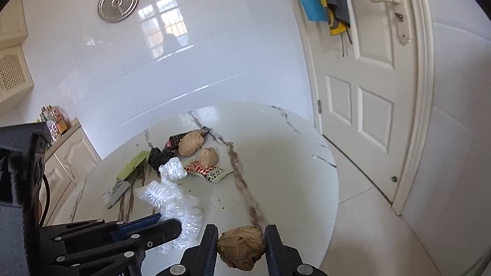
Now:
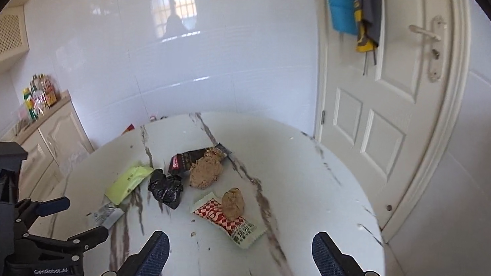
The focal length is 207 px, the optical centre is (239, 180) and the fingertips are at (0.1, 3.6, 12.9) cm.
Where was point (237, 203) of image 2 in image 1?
[210, 155]
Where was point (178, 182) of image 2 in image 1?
[171, 154]
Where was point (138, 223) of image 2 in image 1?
[141, 188]
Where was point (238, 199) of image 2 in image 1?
[211, 153]
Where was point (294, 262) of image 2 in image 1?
[253, 188]
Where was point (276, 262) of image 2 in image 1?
[239, 189]
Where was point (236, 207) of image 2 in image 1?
[209, 158]
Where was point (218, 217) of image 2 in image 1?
[197, 168]
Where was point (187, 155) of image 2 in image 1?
[178, 136]
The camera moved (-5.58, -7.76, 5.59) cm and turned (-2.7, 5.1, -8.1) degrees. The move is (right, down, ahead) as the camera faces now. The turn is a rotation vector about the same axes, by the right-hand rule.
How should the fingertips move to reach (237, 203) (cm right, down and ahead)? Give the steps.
In image 1: (210, 155)
Lens distortion: small
Corrected for the turn = (210, 155) rotated by (2.7, -5.1, 8.1) degrees = (195, 139)
Shift in y = 139 − 203 = -64 px
Pixels from centre = 139 − 180 = -41 px
Depth = (focal length × move down − pixels from centre × move ahead) / shift = (207 × (-7.76) − (-41) × 5.59) / (-64) = (-1606.32 − (-229.19)) / (-64) = -1377.13 / (-64) = 21.5 cm
Right of the camera = (x − centre x) × depth / focal length = (237 − 239) × 21.5 / 207 = -0.2 cm
Down from the camera = (y − centre y) × depth / focal length = (203 − 180) × 21.5 / 207 = 2.4 cm
From the fingertips = (right, down, depth) − fingertips = (-0.2, 2.4, 21.5) − (0.1, 3.6, 12.9) = (-0.3, -1.2, 8.6) cm
Would the fingertips close on that exact spot? no
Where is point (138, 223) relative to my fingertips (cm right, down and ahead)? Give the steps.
In image 1: (141, 188)
Lens distortion: too large to triangulate
Depth ≈ 22.9 cm
Right of the camera ≈ -12.5 cm
Down from the camera ≈ 5.3 cm
From the fingertips = (right, down, depth) − fingertips = (-12.5, 5.3, 22.9) − (0.1, 3.6, 12.9) = (-12.6, 1.7, 10.0) cm
Would the fingertips close on that exact spot? no
